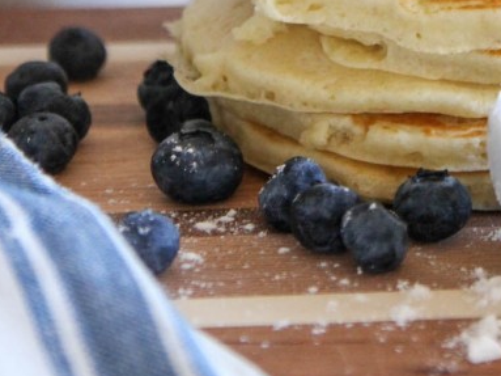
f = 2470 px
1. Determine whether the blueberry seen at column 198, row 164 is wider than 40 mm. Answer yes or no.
No.
